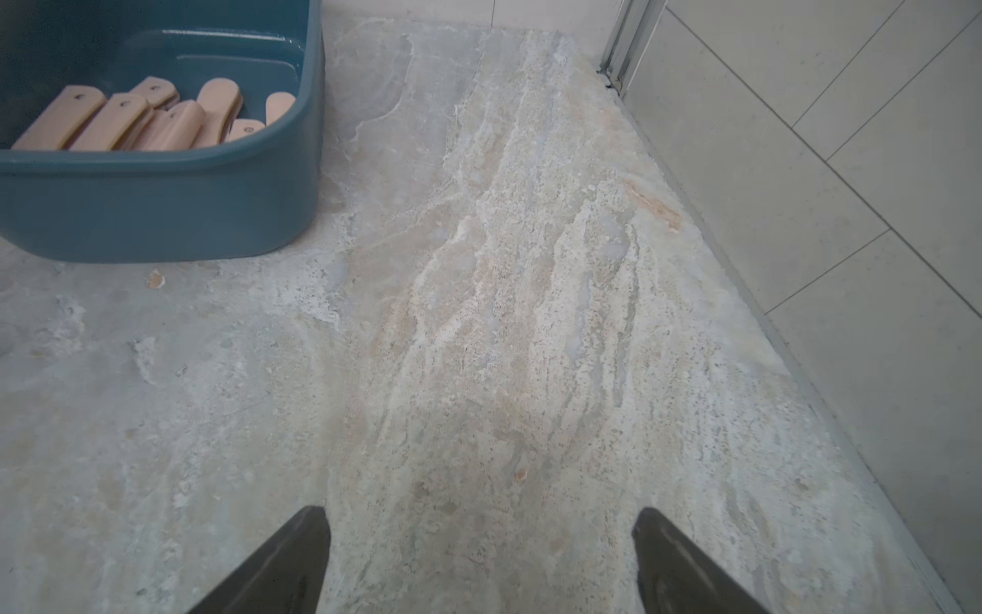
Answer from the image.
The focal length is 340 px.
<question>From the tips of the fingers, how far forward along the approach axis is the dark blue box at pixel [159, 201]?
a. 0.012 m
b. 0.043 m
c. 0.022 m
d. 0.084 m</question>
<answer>d</answer>
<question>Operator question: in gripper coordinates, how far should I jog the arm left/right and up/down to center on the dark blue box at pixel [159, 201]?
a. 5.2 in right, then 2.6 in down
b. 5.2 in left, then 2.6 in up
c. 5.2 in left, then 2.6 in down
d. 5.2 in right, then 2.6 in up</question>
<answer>b</answer>
